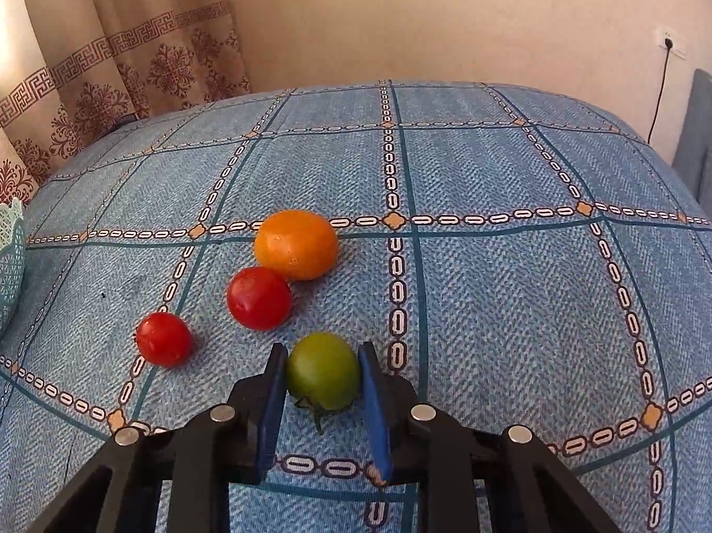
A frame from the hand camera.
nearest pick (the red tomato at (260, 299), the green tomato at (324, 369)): the green tomato
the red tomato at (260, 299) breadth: 28 millimetres
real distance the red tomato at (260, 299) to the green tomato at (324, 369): 45 millimetres
